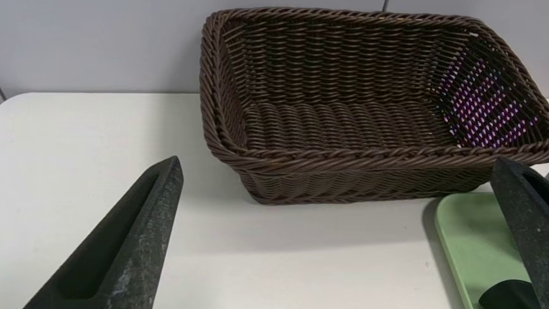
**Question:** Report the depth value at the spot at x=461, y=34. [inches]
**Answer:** 17.1 in

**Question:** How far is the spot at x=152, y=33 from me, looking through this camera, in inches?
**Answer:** 16.9 in

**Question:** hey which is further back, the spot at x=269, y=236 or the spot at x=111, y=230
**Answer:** The spot at x=269, y=236

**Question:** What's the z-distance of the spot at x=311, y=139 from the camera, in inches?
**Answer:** 17.0 in

